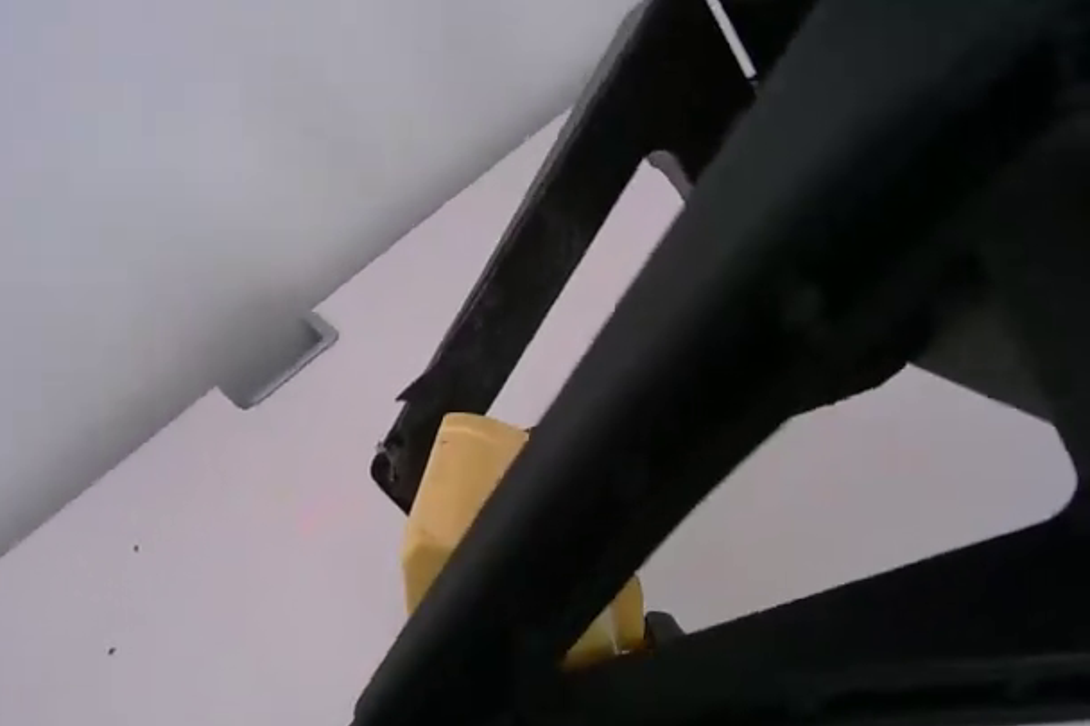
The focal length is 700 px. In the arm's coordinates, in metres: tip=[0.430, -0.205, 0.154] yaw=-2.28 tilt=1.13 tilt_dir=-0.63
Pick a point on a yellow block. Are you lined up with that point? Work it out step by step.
Yellow block: at (454, 492)
Where the gripper would land if lowered straight down: (547, 658)
Offset right in the image ~ -0.002 m
Offset up in the image ~ 0.004 m
Image right, in the arm's axes = (cos(yaw), sin(yaw)) = (cos(-2.28), sin(-2.28)) = (-0.651, -0.759)
Image up, in the arm's axes = (-sin(yaw), cos(yaw)) = (0.759, -0.651)
Move = offset right * image right + offset up * image up = -0.002 * (-0.651, -0.759) + 0.004 * (0.759, -0.651) = (0.004, -0.001) m
Target = tip + move = (0.430, -0.205) + (0.004, -0.001) = (0.434, -0.206) m
Distance to move = sqrt(0.004**2 + (-0.001)**2) = 0.004 m
Lined up (within 0.02 m)? 0.004 < 0.02, so yes
